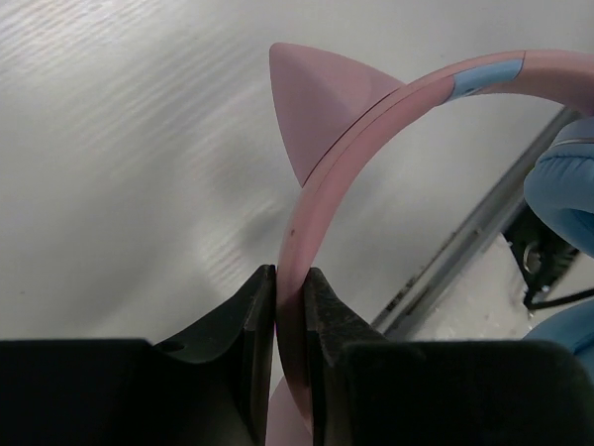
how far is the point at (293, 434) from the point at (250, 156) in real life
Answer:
Measured point to point, the point at (250, 156) and the point at (293, 434) are 13.6 cm apart.
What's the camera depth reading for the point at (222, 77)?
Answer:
From the viewpoint of this photo, the point at (222, 77) is 19.9 cm away.
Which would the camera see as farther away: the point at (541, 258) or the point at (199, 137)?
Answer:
Of the point at (541, 258) and the point at (199, 137), the one sitting further away is the point at (541, 258).
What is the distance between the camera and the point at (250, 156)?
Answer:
The range from the camera to the point at (250, 156) is 21.1 cm.
